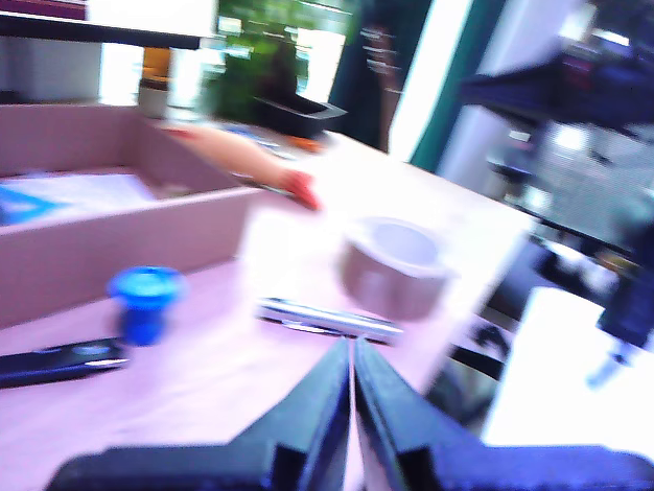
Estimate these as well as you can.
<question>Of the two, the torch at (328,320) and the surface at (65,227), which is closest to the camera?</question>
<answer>surface at (65,227)</answer>
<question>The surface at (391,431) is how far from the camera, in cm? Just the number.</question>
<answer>8.3</answer>
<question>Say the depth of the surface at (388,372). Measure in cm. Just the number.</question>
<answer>10.7</answer>
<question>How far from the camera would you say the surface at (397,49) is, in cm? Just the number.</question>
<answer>118.5</answer>
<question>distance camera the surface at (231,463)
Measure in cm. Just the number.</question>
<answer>5.6</answer>
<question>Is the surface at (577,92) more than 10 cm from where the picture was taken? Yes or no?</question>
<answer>Yes</answer>
